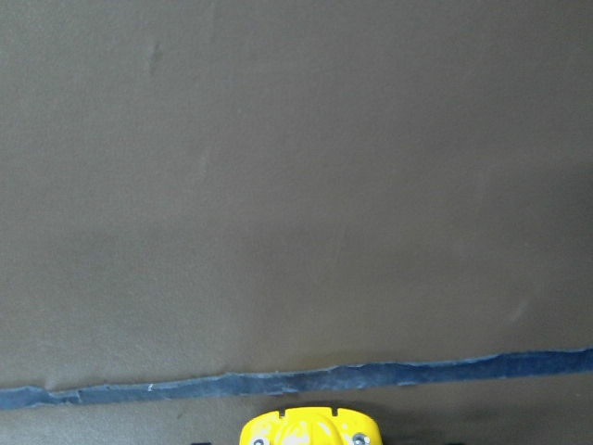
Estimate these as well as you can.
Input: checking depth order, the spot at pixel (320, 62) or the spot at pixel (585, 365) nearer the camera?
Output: The spot at pixel (320, 62).
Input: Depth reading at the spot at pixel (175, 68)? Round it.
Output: 0.12 m.
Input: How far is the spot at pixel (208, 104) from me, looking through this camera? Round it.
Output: 0.12 m.
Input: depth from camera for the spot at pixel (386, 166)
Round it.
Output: 0.12 m.
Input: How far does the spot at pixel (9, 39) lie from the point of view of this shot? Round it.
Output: 0.12 m.
